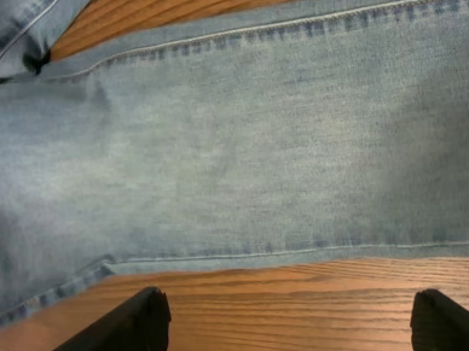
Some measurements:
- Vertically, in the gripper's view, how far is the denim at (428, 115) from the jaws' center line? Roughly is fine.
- Up: 1 millimetre.
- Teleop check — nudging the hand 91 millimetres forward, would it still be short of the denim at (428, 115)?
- Yes.
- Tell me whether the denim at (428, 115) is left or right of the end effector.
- Right.
